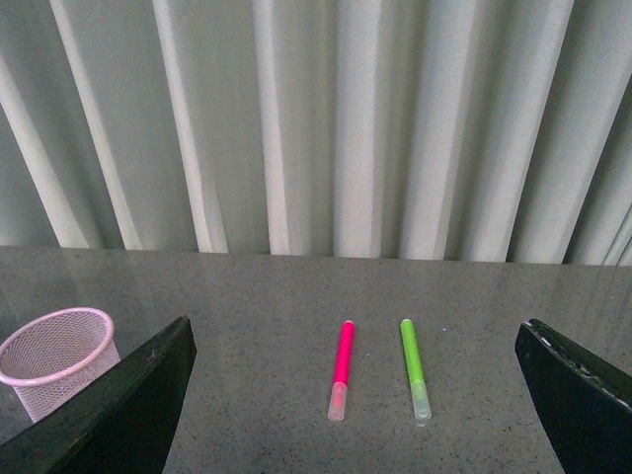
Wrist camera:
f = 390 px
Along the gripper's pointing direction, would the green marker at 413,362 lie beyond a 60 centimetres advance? no
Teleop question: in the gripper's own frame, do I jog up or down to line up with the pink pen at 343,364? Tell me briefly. The gripper should go down.
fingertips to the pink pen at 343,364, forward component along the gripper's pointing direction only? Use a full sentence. The approach-axis offset between the TCP and the pink pen at 343,364 is 0.229 metres.
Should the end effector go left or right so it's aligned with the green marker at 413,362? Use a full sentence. The side of the gripper that the green marker at 413,362 is on is the right.
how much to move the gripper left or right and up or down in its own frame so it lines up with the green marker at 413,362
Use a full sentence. Move the gripper 0.098 metres to the right and 0.262 metres down.
